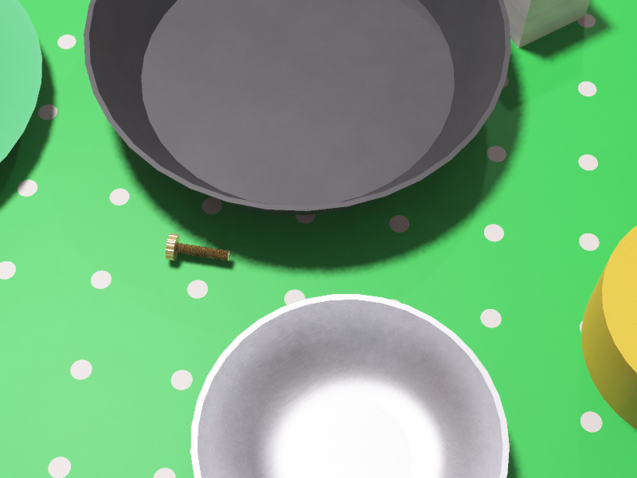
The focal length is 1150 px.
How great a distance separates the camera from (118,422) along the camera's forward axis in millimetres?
579

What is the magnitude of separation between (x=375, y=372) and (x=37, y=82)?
25.4cm

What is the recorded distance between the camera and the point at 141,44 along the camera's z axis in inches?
27.01

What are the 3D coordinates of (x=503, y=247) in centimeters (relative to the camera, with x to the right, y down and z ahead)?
(10.2, 0.5, 63.1)

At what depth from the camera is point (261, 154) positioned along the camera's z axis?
25.76 inches

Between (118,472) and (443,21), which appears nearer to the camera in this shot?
(118,472)

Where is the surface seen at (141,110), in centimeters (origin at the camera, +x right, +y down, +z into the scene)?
(-10.2, -7.4, 66.2)

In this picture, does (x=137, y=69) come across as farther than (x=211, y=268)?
Yes

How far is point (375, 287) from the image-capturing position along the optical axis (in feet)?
2.027

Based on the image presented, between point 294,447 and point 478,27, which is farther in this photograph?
point 478,27

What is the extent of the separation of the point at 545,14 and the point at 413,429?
26.7 cm

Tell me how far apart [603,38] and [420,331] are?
0.245 m

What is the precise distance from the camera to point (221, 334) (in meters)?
0.604

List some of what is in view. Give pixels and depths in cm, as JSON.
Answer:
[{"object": "bolt", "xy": [192, 249], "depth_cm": 61.8}]

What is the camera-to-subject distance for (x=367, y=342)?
58.5cm

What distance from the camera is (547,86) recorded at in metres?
0.685

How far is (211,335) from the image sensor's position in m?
0.603

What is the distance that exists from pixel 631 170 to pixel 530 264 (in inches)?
3.45
